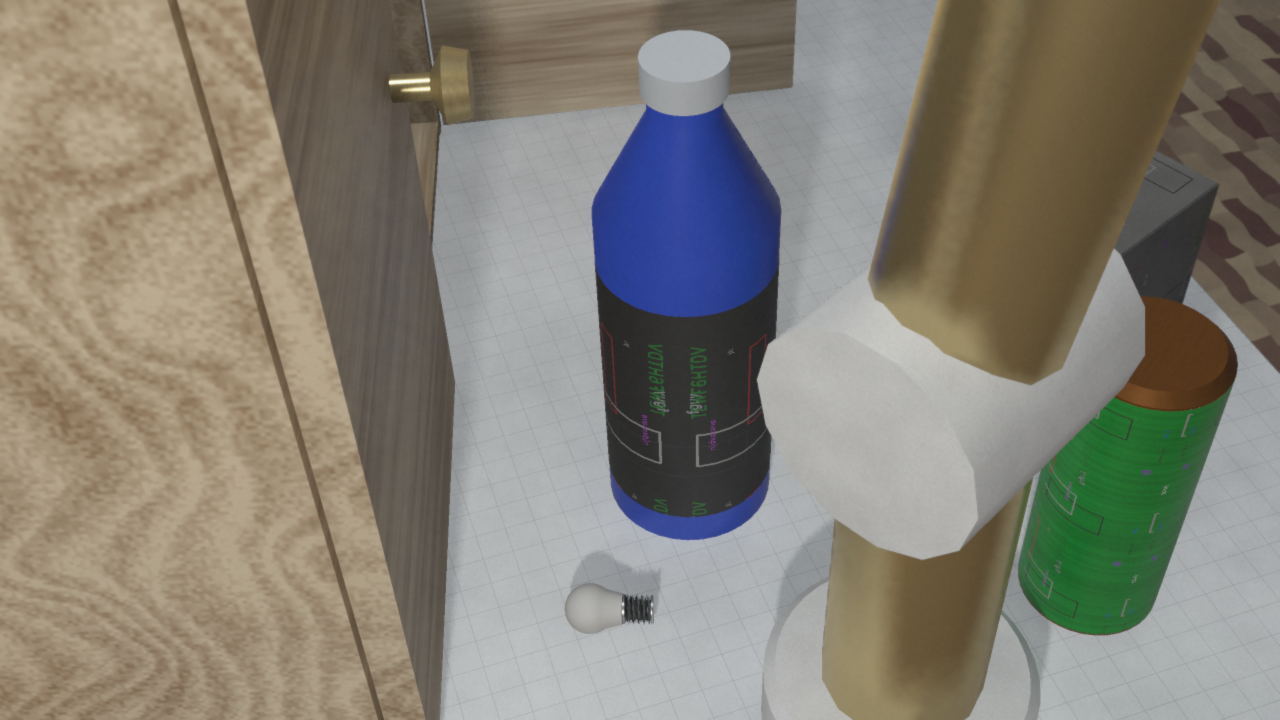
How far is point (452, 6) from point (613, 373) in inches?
11.28

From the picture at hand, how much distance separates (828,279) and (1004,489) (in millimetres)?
344

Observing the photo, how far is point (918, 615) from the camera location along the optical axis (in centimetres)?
45.2

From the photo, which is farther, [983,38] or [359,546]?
[359,546]

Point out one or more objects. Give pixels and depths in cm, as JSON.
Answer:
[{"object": "can", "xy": [1128, 480], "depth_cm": 50.3}, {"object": "bulb", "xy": [605, 608], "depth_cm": 56.7}]

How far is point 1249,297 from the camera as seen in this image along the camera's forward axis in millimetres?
2041

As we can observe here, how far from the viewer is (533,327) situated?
0.701 meters

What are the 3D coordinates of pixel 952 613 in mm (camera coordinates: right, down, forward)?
(95, 77, 452)

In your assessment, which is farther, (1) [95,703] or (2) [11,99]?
(1) [95,703]

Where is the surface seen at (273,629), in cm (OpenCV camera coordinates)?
(-11.4, 8.4, 46.3)

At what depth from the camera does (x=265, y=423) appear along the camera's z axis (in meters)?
0.397

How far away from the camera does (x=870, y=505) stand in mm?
408

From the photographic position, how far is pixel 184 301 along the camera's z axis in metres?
0.365

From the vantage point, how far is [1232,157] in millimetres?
2259

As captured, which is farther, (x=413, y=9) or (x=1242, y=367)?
(x=413, y=9)

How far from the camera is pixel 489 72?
0.793 meters

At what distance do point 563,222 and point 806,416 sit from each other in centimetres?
36.8

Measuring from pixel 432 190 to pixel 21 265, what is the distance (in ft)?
1.370
